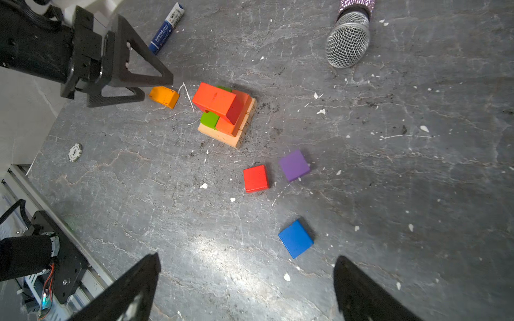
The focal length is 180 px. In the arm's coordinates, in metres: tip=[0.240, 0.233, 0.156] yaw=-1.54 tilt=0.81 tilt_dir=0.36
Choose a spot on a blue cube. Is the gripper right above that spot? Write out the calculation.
Blue cube: pixel (297, 241)
Going straight down, the gripper lands at: (279, 237)
Error right in the image: about 0.020 m
Error up in the image: about -0.004 m
Image right, in the arm's axes = (cos(yaw), sin(yaw)) = (cos(-1.54), sin(-1.54)) = (0.031, -1.000)
Image up, in the arm's axes = (-sin(yaw), cos(yaw)) = (1.000, 0.031)
Move = error right * image right + error up * image up = 0.020 * (0.031, -1.000) + (-0.004) * (1.000, 0.031) = (-0.003, -0.020) m
Target = tip + move = (0.240, 0.233) + (-0.003, -0.020) = (0.237, 0.213) m
Length of the move = sqrt((-0.003)^2 + (-0.020)^2) = 0.02022 m
Lined up (within 0.02 m)? 0.02022 >= 0.02, so no
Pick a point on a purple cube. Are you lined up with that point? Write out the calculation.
Purple cube: pixel (295, 167)
Going straight down, the gripper lands at: (279, 237)
Error right in the image: about 0.024 m
Error up in the image: about 0.077 m
Image right, in the arm's axes = (cos(yaw), sin(yaw)) = (cos(-1.54), sin(-1.54)) = (0.031, -1.000)
Image up, in the arm's axes = (-sin(yaw), cos(yaw)) = (1.000, 0.031)
Move = error right * image right + error up * image up = 0.024 * (0.031, -1.000) + 0.077 * (1.000, 0.031) = (0.078, -0.022) m
Target = tip + move = (0.240, 0.233) + (0.078, -0.022) = (0.318, 0.211) m
Length of the move = sqrt(0.078^2 + (-0.022)^2) = 0.081 m
Lined up (within 0.02 m)? 0.081 >= 0.02, so no
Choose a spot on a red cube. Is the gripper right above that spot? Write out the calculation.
Red cube: pixel (256, 177)
Going straight down, the gripper lands at: (279, 237)
Error right in the image: about -0.027 m
Error up in the image: about 0.069 m
Image right, in the arm's axes = (cos(yaw), sin(yaw)) = (cos(-1.54), sin(-1.54)) = (0.031, -1.000)
Image up, in the arm's axes = (-sin(yaw), cos(yaw)) = (1.000, 0.031)
Move = error right * image right + error up * image up = -0.027 * (0.031, -1.000) + 0.069 * (1.000, 0.031) = (0.068, 0.029) m
Target = tip + move = (0.240, 0.233) + (0.068, 0.029) = (0.308, 0.262) m
Length of the move = sqrt(0.068^2 + 0.029^2) = 0.074 m
Lined up (within 0.02 m)? 0.074 >= 0.02, so no
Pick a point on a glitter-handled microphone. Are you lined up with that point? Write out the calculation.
Glitter-handled microphone: pixel (348, 37)
Going straight down, the gripper lands at: (279, 237)
Error right in the image: about 0.100 m
Error up in the image: about 0.211 m
Image right, in the arm's axes = (cos(yaw), sin(yaw)) = (cos(-1.54), sin(-1.54)) = (0.031, -1.000)
Image up, in the arm's axes = (-sin(yaw), cos(yaw)) = (1.000, 0.031)
Move = error right * image right + error up * image up = 0.100 * (0.031, -1.000) + 0.211 * (1.000, 0.031) = (0.214, -0.093) m
Target = tip + move = (0.240, 0.233) + (0.214, -0.093) = (0.454, 0.140) m
Length of the move = sqrt(0.214^2 + (-0.093)^2) = 0.233 m
Lined up (within 0.02 m)? 0.233 >= 0.02, so no
